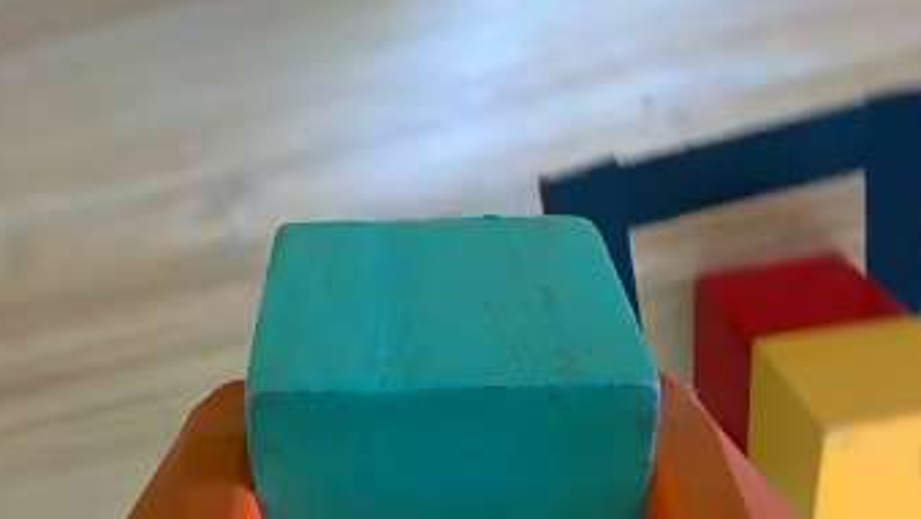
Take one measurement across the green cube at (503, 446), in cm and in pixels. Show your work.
Physical size ≈ 4.2 cm
Edges: (251, 446), (656, 446)
Size in pixels = 656 - 251 = 405 px
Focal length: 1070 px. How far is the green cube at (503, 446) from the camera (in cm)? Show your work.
Depth = focal length · physical size / size in pixels = 1070 · 4.2 / 405 = 11.1 cm
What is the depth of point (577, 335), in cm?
11.4
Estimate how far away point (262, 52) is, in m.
0.25
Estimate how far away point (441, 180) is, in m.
0.27
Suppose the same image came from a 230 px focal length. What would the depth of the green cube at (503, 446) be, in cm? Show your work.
Depth = focal length · physical size / size in pixels = 230 · 4.2 / 405 = 2.4 cm
